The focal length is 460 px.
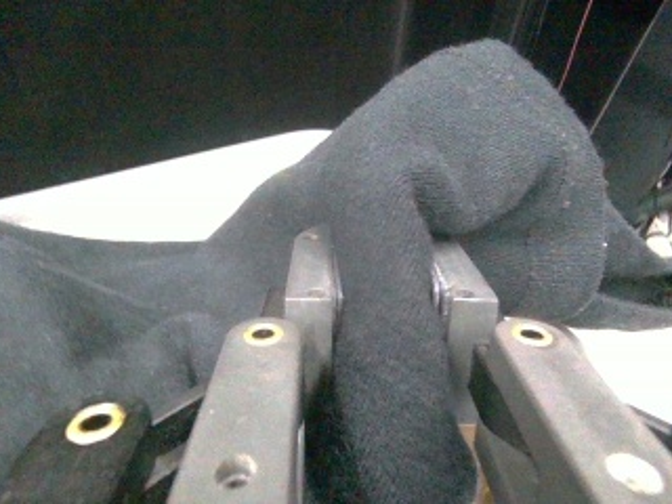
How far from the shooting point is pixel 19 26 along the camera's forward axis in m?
0.68

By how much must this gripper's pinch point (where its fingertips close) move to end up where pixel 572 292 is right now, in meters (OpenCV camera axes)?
(0.052, 0.004, 0.004)

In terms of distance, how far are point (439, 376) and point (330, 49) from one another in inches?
41.21

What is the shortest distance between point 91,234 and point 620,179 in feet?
4.39

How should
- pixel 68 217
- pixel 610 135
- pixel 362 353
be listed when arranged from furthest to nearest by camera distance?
pixel 610 135
pixel 68 217
pixel 362 353

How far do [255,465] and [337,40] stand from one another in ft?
3.52

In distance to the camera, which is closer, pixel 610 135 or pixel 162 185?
pixel 162 185

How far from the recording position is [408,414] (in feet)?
0.24

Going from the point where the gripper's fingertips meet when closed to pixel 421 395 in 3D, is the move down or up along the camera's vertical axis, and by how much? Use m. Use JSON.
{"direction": "down", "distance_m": 0.017}

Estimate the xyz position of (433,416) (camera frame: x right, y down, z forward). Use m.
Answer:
(0.016, 0.027, 0.074)

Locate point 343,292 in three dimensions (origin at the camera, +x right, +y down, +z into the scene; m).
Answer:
(0.001, 0.008, 0.087)

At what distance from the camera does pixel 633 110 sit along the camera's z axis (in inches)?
41.95

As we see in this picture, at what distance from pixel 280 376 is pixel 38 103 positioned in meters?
0.89

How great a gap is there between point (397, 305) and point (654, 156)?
137.9cm

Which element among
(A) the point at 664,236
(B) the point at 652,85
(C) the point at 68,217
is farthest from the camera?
(A) the point at 664,236

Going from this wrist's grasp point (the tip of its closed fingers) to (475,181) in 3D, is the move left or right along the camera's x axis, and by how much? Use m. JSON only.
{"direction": "right", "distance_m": 0.019}

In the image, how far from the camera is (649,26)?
0.92 metres

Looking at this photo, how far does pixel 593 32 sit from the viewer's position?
3.260ft

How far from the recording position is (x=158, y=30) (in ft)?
2.59

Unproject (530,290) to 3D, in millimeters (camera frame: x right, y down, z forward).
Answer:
(50, 10, 118)

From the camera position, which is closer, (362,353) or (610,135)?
(362,353)

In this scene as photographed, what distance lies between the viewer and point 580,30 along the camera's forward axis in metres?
1.01

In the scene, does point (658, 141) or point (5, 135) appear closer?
point (5, 135)

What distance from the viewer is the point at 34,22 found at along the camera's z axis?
0.69 m

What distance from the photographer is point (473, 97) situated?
0.305 feet

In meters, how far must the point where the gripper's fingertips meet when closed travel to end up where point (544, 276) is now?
0.04

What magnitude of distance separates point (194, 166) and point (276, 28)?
31.51 inches
